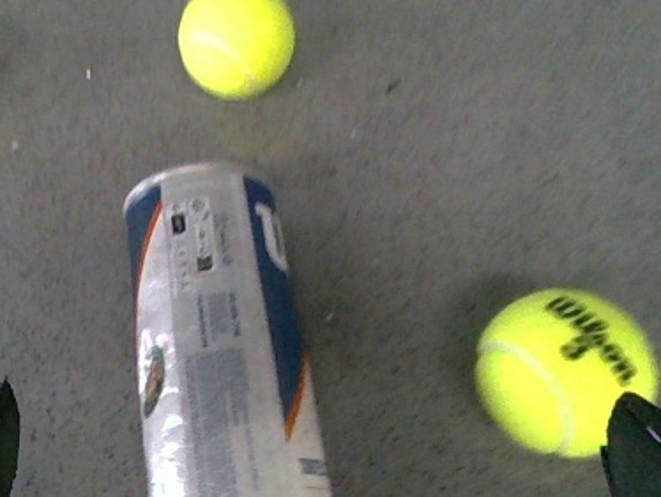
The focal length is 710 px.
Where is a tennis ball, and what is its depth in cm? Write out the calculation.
Location: (562, 352)
Edge pixels: (501, 427), (623, 312)
Span in pixels = √((623 − 501)² + (427 − 312)²) = 168 px
Actual span ≈ 6.6 cm
Distance = focal length × actual span ÷ span in pixels = 710 × 6.6 ÷ 168 = 27.9 cm
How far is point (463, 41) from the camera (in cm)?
42.1
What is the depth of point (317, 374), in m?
0.345
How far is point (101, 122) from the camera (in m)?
0.450
